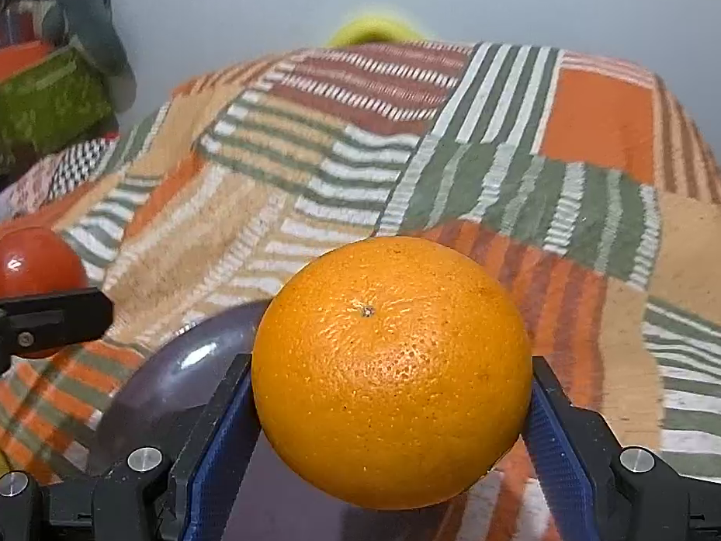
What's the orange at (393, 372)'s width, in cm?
about 5.7cm

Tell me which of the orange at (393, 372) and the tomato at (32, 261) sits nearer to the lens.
the orange

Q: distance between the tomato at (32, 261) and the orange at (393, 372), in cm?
about 13.1cm

